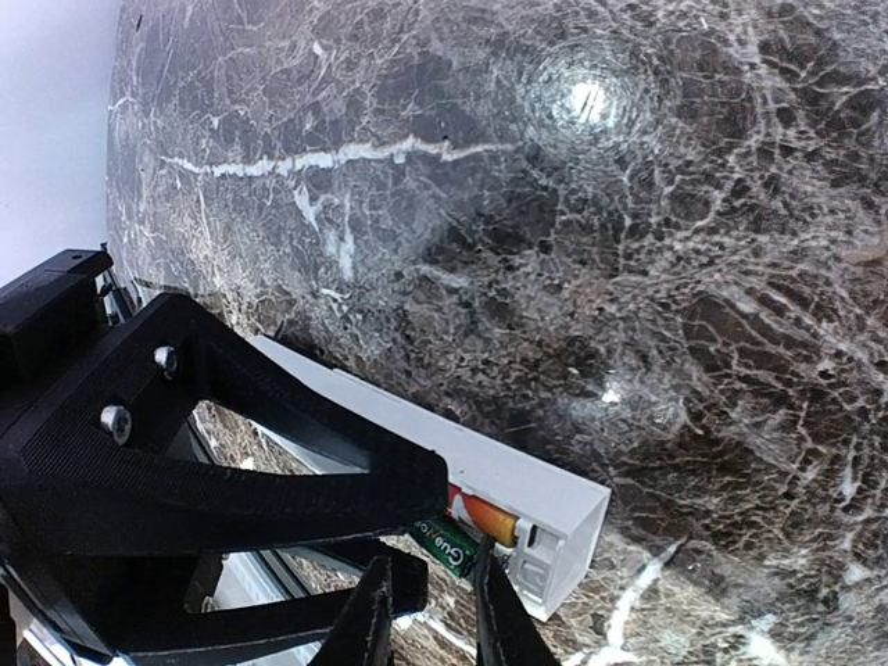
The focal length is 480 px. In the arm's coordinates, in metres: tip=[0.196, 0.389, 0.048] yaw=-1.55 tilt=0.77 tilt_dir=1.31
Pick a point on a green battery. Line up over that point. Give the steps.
Green battery: pixel (441, 537)
Spot straight below the gripper: (459, 556)
Error right in the picture ≈ -0.005 m
Error up in the picture ≈ 0.003 m
Picture right, in the arm's axes = (cos(yaw), sin(yaw)) = (cos(-1.55), sin(-1.55)) = (0.021, -1.000)
Picture up, in the arm's axes = (-sin(yaw), cos(yaw)) = (1.000, 0.021)
Move = error right × picture right + error up × picture up = -0.005 × (0.021, -1.000) + 0.003 × (1.000, 0.021) = (0.003, 0.005) m
Goal = tip + move = (0.196, 0.389) + (0.003, 0.005) = (0.199, 0.394) m
Length of the move = √(0.003² + 0.005²) = 0.006 m
Already lined up (within 0.02 m)? 0.006 < 0.02, so yes
